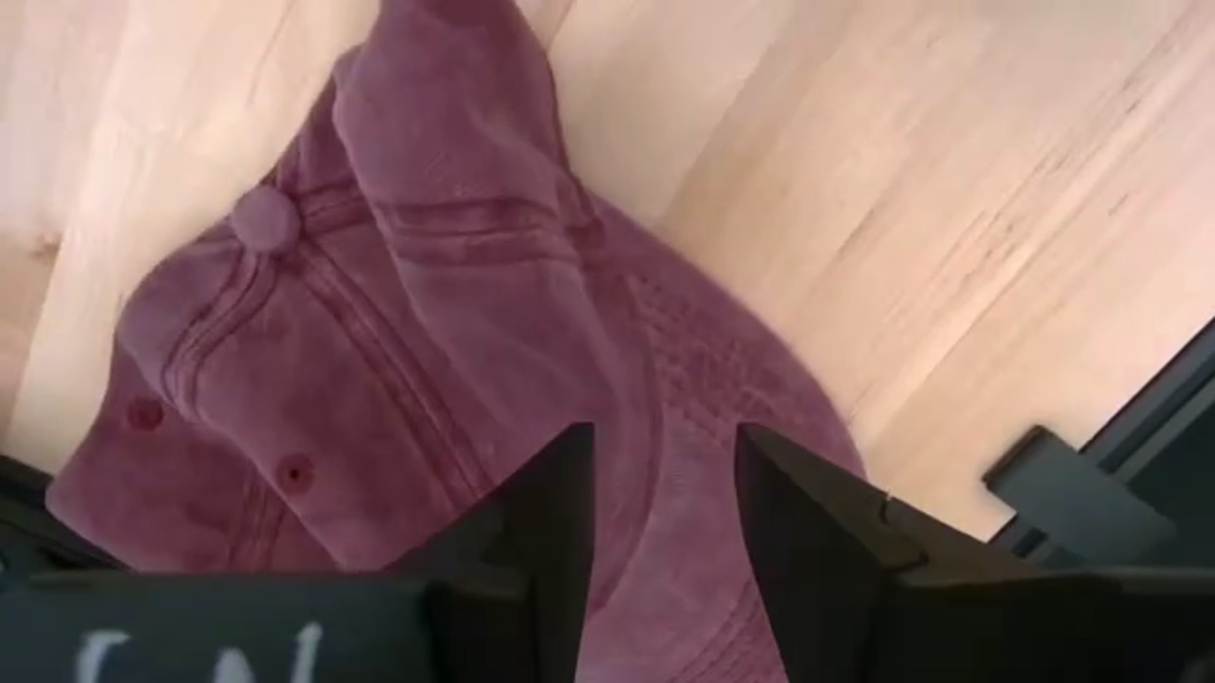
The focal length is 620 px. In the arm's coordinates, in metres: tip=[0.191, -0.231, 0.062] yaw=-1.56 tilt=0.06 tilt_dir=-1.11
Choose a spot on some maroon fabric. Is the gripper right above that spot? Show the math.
Maroon fabric: at (424, 306)
Going straight down, the gripper lands at: (641, 359)
Offset right in the picture ≈ -0.053 m
Offset up in the picture ≈ 0.017 m
Picture right, in the arm's axes = (cos(yaw), sin(yaw)) = (cos(-1.56), sin(-1.56)) = (0.011, -1.000)
Picture up, in the arm's axes = (-sin(yaw), cos(yaw)) = (1.000, 0.011)
Move = offset right · picture right + offset up · picture up = -0.053 · (0.011, -1.000) + 0.017 · (1.000, 0.011) = (0.016, 0.053) m
Target = tip + move = (0.191, -0.231) + (0.016, 0.053) = (0.207, -0.178) m
Length of the move = √(0.016² + 0.053²) = 0.055 m
Lined up (within 0.02 m)? 0.055 ≥ 0.02, so no
